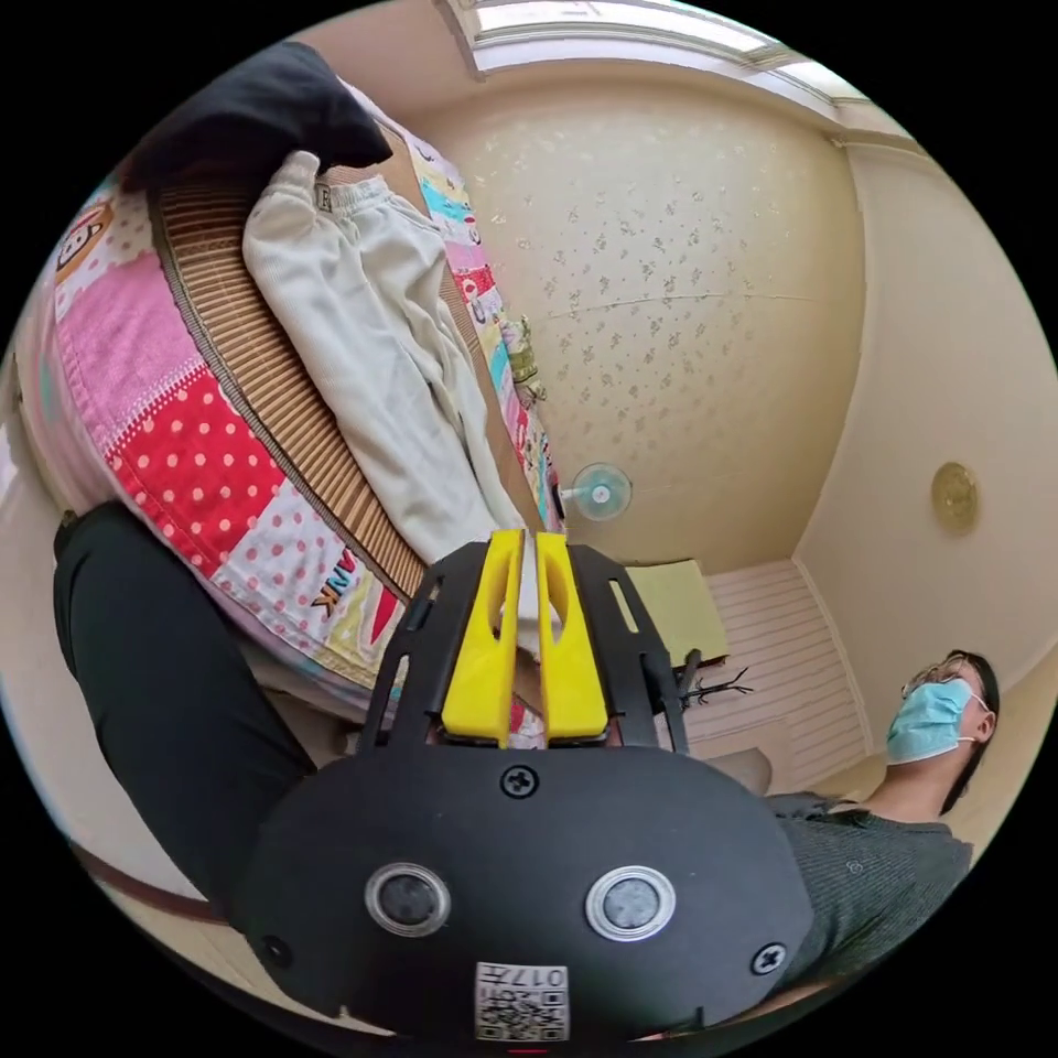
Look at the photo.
Q1. How broad is the fan? Roughly is fine. Tell me briefly.
A1. Close to 0.4 m.

Q2. Depth reading at the fan? Roughly is fine. Tell me briefly.
A2. 2.0 m.

